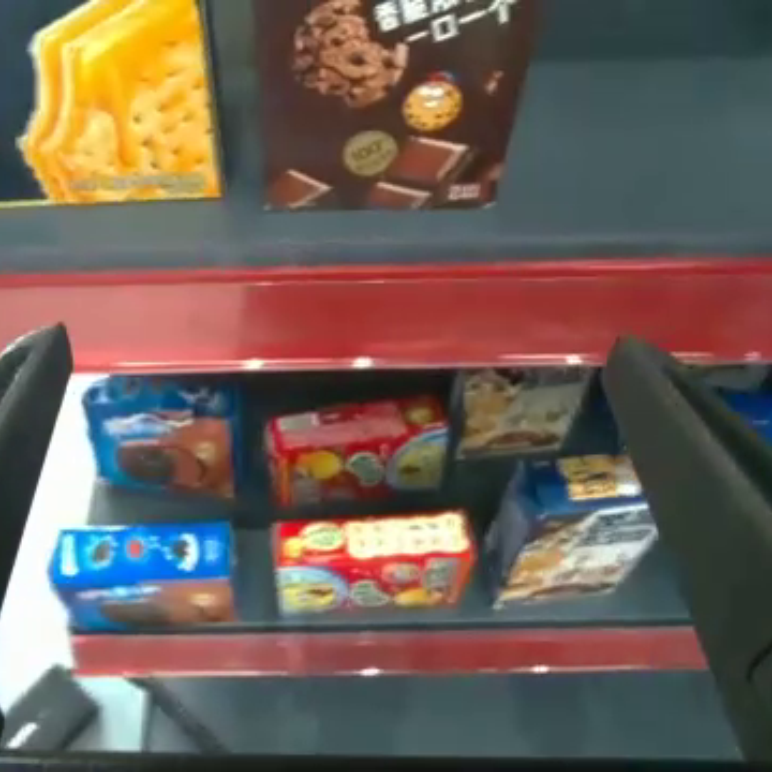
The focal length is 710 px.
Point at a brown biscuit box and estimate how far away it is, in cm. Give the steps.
Pixel: (393, 73)
Opposite edges: (262, 105), (515, 105)
Size in pixels = 515 - 262 = 253 px
True size ≈ 7.8 cm
Distance from the camera = focal length × true size / size in pixels = 710 × 7.8 / 253 = 21.9 cm
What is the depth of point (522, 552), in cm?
51.5
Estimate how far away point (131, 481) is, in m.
0.636
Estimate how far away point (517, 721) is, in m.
0.873
